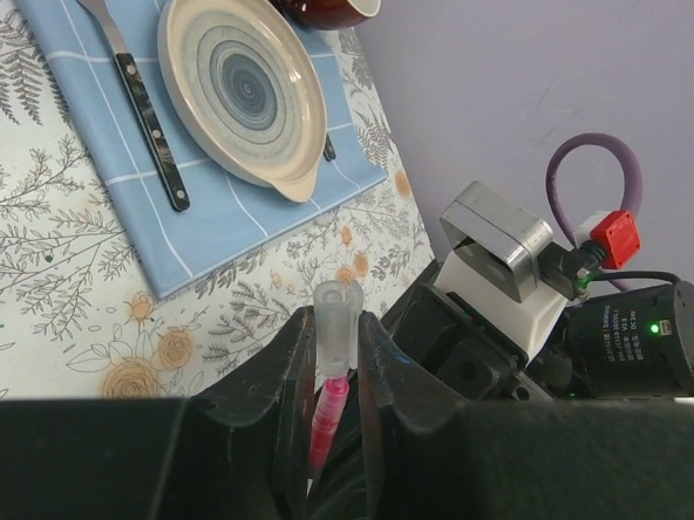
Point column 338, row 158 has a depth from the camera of 20.8 in.
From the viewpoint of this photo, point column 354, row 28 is 25.9 in away.
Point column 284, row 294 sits 16.7 in from the camera.
